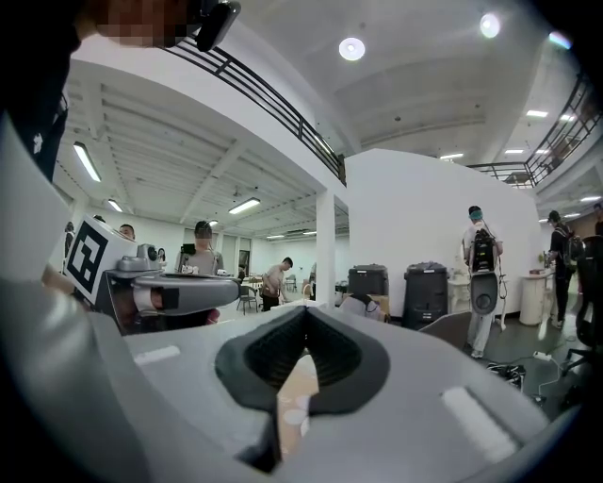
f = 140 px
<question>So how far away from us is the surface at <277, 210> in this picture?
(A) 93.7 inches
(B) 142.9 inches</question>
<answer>B</answer>
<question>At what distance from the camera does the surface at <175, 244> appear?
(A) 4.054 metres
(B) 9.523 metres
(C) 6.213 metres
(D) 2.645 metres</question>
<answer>A</answer>
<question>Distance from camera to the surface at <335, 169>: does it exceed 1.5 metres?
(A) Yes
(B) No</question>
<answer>A</answer>
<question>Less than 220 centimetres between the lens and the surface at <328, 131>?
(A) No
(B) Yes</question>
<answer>A</answer>
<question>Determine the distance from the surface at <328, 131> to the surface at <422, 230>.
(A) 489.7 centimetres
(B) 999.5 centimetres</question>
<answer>A</answer>
